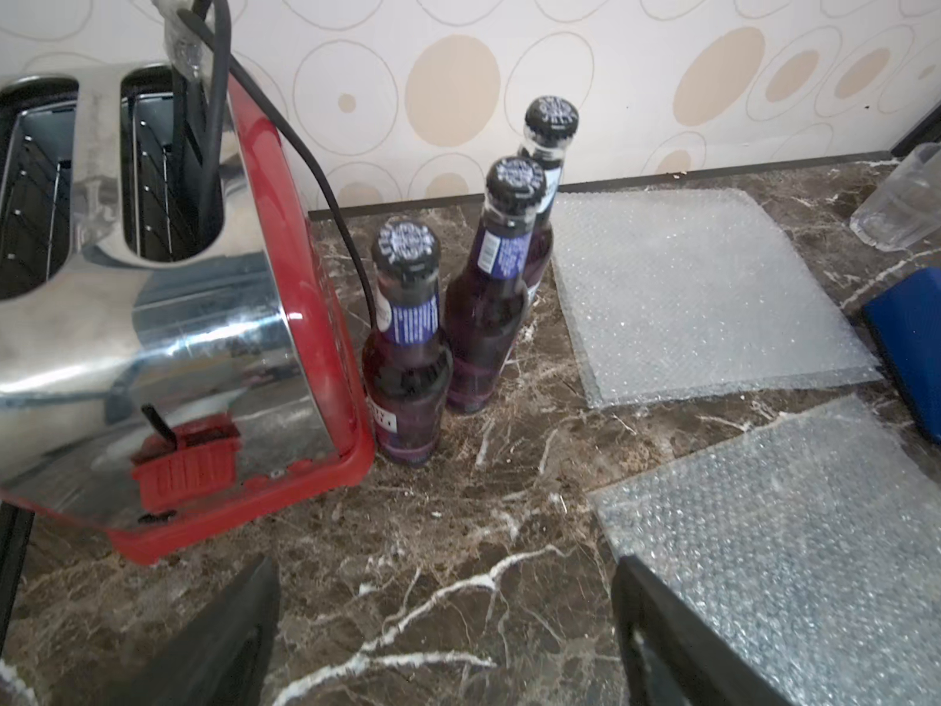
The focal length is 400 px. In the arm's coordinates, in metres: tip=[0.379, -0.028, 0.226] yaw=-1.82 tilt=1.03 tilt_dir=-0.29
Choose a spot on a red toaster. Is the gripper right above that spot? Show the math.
Red toaster: at (100, 306)
Where the gripper would land: (426, 603)
Gap right in the image ≈ -0.136 m
Gap up in the image ≈ 0.090 m
Image right, in the arm's axes = (cos(yaw), sin(yaw)) = (cos(-1.82), sin(-1.82)) = (-0.247, -0.969)
Image up, in the arm's axes = (-sin(yaw), cos(yaw)) = (0.969, -0.247)
Move = gap right × image right + gap up × image up = -0.136 × (-0.247, -0.969) + 0.090 × (0.969, -0.247) = (0.121, 0.110) m
Target = tip + move = (0.379, -0.028) + (0.121, 0.110) = (0.500, 0.082) m
Length of the move = √(0.121² + 0.110²) = 0.164 m
Lined up (within 0.02 m)? 0.164 ≥ 0.02, so no
